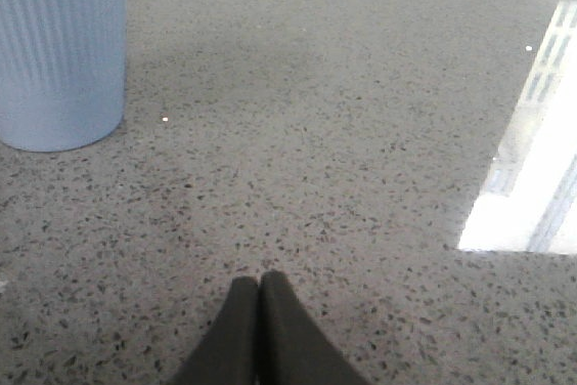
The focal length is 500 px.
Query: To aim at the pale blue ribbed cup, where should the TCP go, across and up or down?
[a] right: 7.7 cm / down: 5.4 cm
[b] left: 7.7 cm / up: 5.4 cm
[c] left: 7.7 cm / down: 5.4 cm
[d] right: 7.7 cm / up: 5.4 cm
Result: b
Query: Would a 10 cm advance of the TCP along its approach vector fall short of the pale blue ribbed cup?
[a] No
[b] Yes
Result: a
